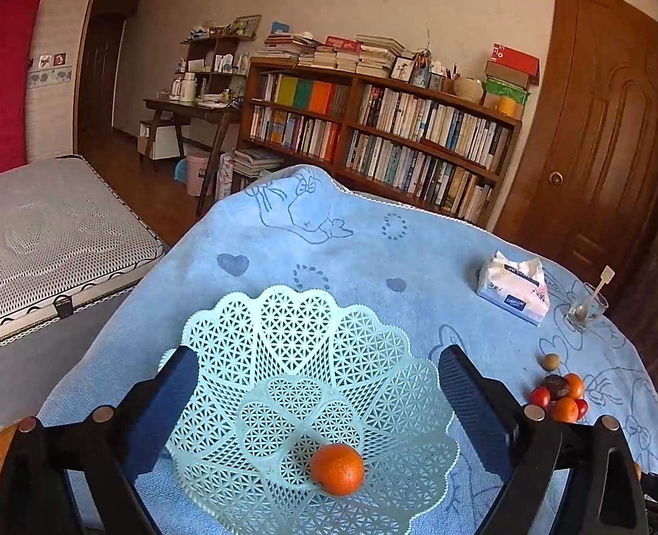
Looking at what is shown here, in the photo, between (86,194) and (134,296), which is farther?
(86,194)

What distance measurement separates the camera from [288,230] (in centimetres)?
40.5

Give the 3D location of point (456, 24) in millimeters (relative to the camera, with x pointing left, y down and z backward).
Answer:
(-633, -1161, -1047)

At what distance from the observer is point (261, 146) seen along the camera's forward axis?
6.443 ft

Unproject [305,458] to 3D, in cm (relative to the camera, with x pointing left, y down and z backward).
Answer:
(1.6, 14.2, -19.8)

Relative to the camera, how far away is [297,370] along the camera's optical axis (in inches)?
10.44

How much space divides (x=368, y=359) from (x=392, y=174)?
1355 mm

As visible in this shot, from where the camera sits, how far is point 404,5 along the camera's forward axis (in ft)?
3.770

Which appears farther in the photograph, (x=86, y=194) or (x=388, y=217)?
(x=86, y=194)

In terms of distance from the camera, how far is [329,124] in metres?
1.590

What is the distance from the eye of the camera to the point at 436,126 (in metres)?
1.269

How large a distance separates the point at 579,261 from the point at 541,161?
53.0 cm

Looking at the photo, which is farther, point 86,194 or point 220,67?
point 220,67

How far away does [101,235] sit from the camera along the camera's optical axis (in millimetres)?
914

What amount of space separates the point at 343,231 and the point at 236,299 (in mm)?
303

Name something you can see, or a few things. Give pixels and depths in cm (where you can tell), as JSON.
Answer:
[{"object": "light green basket", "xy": [299, 327], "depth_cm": 27.6}, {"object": "brown door", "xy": [605, 126]}]

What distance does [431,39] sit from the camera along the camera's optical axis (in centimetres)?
115.4

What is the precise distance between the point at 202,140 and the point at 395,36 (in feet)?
6.655
